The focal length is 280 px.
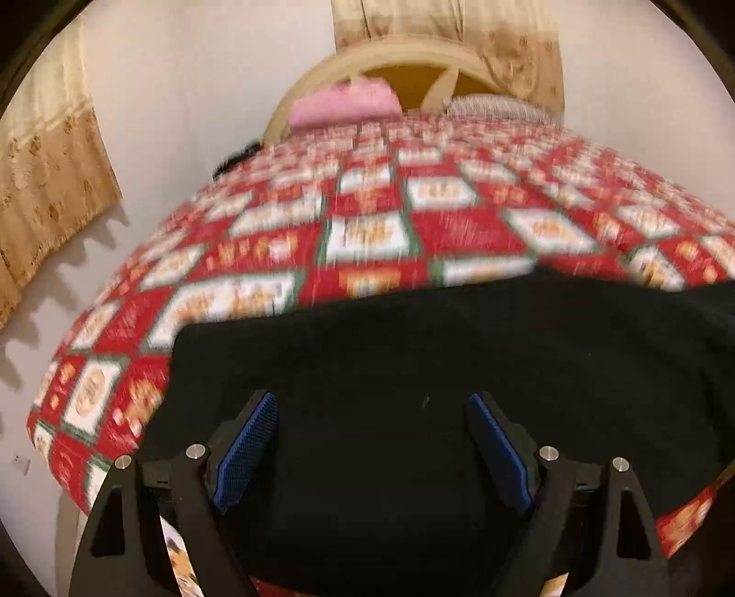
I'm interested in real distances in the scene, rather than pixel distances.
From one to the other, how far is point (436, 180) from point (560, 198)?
181 mm

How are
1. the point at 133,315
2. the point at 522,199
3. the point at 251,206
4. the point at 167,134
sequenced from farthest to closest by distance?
the point at 167,134
the point at 251,206
the point at 522,199
the point at 133,315

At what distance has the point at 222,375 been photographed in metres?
0.161

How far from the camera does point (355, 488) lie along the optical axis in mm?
116

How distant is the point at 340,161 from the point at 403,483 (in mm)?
535

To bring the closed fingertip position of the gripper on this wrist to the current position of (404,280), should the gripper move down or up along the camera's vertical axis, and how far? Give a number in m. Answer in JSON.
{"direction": "up", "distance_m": 0.064}

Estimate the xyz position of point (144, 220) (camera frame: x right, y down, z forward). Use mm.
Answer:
(-1152, -498, 1043)

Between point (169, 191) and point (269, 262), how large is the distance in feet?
4.972

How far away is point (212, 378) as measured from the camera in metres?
0.160

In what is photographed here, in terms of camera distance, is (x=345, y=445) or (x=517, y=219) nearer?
(x=345, y=445)

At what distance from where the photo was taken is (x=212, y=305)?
23.3 centimetres

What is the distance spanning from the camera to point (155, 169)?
1.040 meters

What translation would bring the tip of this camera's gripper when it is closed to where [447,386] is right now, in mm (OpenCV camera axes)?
(42, 3, 17)

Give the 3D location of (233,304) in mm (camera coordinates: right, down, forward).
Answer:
(-120, -12, 229)

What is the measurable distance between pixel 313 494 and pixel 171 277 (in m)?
0.312

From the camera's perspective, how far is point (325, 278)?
0.763ft

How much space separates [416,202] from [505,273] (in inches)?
6.16

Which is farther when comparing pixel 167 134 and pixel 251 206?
pixel 167 134

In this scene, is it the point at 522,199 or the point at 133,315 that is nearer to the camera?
the point at 133,315

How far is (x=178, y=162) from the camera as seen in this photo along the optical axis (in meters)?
1.197

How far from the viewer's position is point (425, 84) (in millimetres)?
1122

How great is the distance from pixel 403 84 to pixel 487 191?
135.1 centimetres

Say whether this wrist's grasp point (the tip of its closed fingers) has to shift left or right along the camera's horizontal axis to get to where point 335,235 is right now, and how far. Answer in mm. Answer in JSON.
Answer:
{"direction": "left", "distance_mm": 35}

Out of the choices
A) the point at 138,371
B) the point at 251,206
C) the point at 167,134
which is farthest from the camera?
the point at 167,134

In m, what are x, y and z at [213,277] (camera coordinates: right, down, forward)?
(-0.166, -0.043, 0.266)

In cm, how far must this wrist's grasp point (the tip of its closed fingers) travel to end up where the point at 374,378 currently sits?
3.2

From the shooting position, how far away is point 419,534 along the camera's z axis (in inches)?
3.81
